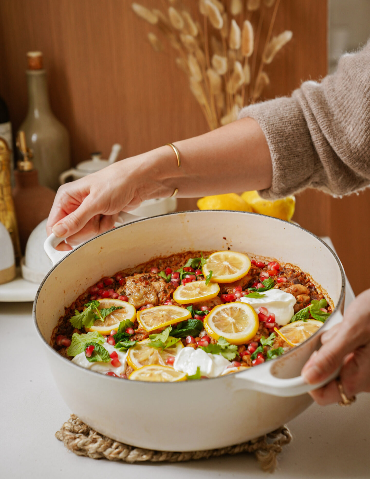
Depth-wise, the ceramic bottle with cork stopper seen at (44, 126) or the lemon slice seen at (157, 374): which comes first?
The lemon slice.
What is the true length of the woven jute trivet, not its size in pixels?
Roughly 22.2 centimetres.
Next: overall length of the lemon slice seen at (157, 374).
Roughly 5.2 centimetres.
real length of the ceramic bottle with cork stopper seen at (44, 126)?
Roughly 25.7 centimetres.
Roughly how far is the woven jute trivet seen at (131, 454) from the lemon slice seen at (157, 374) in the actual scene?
Roughly 8.6 centimetres.
